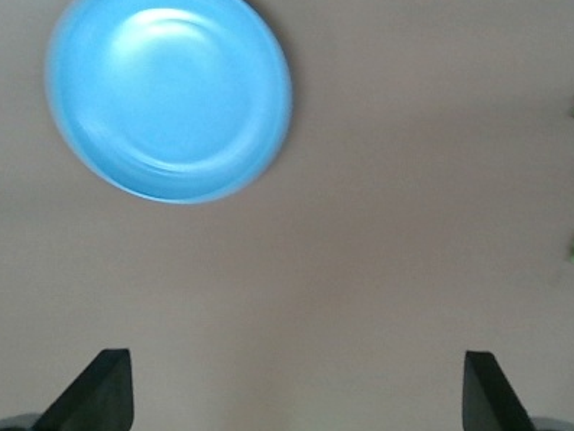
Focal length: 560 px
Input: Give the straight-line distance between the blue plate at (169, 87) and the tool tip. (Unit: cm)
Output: about 37.9 cm
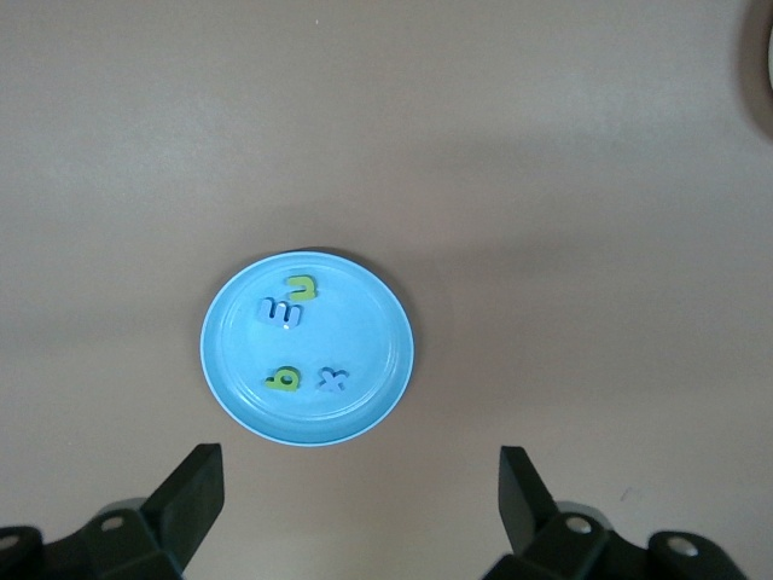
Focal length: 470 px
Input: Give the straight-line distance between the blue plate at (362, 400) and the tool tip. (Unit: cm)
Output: about 32.0 cm
